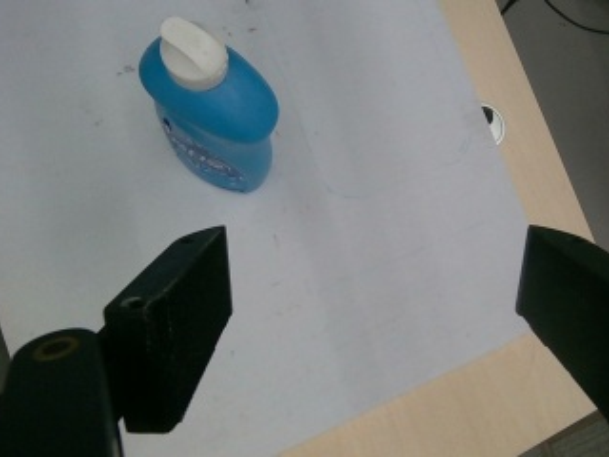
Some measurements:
Give me the depth of the point at (61,216). Measure in millimeters. -> 378 millimetres.
How much distance separates the camera from the point at (196,322) in millimeters? -> 85 millimetres.
Could you work out the distance between the point at (61,216) and the point at (429,40) in millimeters? -> 410 millimetres.
How much distance separates the camera from the point at (598,27) in millimeters? -> 1328 millimetres.
Estimate how far from the lens the point at (577,101) is. Measure in millimeters. -> 1276 millimetres.
Check: the point at (429,40) nearer than 300 millimetres to camera? -> No.
Estimate depth: the point at (71,134). Measure in millimeters. -> 388 millimetres.
Could you work out the distance between the point at (196,322) and the point at (577,101) in millimeters? -> 1561 millimetres.
